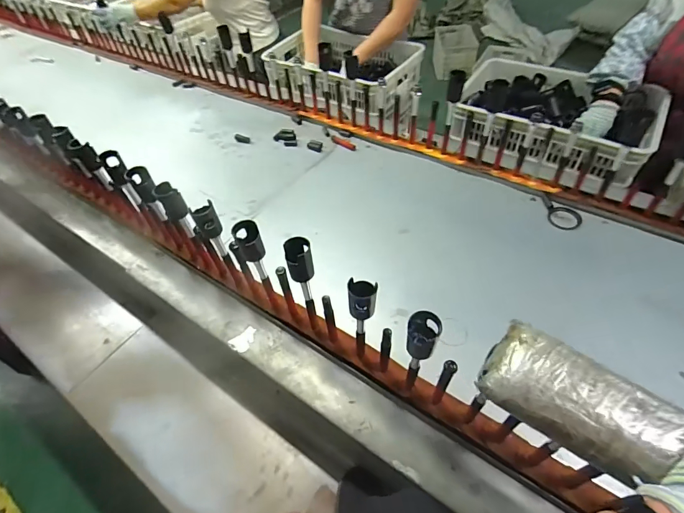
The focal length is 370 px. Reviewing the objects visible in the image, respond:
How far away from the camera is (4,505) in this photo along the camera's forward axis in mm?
1468

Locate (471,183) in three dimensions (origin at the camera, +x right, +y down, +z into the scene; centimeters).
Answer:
(41.6, -23.3, 119.4)

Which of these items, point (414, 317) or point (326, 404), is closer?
point (414, 317)

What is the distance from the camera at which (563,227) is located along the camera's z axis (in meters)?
1.048

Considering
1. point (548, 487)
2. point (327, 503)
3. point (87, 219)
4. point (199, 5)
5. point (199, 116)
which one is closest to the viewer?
point (548, 487)

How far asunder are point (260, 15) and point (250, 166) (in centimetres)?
123.5

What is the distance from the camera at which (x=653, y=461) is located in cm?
32.0

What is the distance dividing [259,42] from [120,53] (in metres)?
0.724

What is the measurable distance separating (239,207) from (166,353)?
0.437 m

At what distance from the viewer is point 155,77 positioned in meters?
1.828

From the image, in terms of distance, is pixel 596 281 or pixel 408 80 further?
pixel 408 80

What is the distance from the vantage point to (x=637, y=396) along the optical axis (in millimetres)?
348

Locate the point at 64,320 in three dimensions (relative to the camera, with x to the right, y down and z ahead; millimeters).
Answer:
(-843, 194, 1132)

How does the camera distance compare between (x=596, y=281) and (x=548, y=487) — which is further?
(x=596, y=281)

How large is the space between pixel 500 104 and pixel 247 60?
3.251ft

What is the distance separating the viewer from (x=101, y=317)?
110.2 cm

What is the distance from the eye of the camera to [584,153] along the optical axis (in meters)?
1.043

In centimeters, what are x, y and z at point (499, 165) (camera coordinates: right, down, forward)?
(47.9, -27.5, 112.9)

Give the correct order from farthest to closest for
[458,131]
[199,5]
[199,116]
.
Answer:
[199,5]
[199,116]
[458,131]

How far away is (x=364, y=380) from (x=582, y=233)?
747 millimetres

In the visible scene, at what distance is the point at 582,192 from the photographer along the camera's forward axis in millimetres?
1074

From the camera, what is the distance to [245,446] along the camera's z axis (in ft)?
2.701

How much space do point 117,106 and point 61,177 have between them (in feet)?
1.958
